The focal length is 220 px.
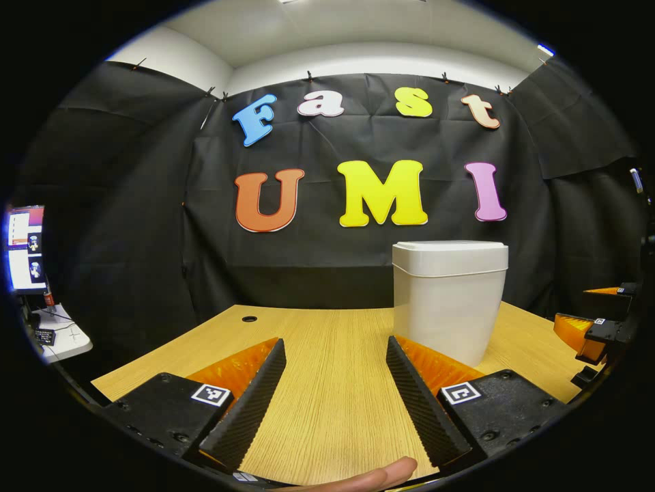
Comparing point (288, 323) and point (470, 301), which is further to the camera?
point (288, 323)

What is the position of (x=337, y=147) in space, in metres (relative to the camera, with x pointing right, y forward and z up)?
(0.036, 0.810, 0.454)

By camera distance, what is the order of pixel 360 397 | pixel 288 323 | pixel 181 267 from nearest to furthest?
pixel 360 397 → pixel 288 323 → pixel 181 267

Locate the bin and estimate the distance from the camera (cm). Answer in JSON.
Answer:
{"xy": [449, 301], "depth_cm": 28.9}

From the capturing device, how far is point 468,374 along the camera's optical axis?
3.00 inches

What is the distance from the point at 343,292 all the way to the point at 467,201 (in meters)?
0.638

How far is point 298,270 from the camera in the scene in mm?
795

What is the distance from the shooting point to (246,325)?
1.908ft

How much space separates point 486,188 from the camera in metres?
0.698

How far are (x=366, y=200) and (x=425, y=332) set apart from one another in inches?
23.83

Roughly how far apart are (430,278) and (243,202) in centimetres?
75.9

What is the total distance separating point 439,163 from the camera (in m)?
0.756

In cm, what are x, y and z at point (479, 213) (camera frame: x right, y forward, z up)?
(60.3, 70.7, 15.1)

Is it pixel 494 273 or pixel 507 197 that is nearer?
pixel 494 273

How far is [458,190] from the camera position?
73.6 cm

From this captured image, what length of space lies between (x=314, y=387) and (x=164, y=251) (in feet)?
2.551

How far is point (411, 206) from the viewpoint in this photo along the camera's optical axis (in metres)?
0.770

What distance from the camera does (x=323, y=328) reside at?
0.580 m
